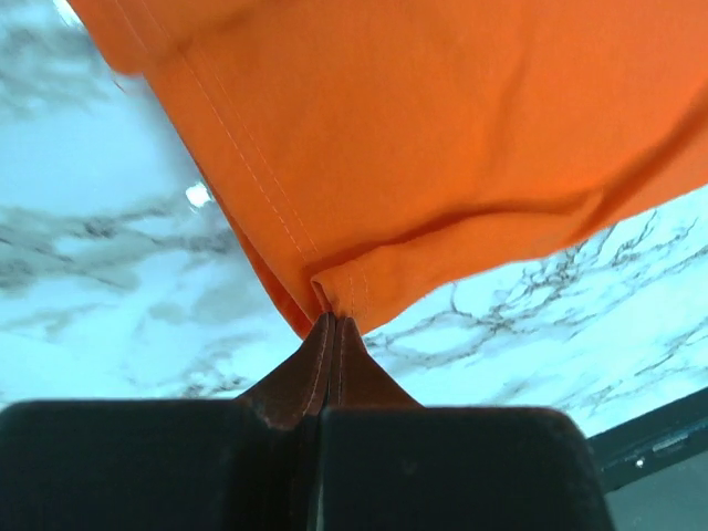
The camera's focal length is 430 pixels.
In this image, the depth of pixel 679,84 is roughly 7.1 inches.
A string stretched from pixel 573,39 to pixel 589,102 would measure 1.1 inches.
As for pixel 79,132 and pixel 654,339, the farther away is pixel 654,339.
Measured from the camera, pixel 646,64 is 6.8 inches away.
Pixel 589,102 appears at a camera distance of 6.9 inches.
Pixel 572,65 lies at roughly 6.5 inches from the camera.
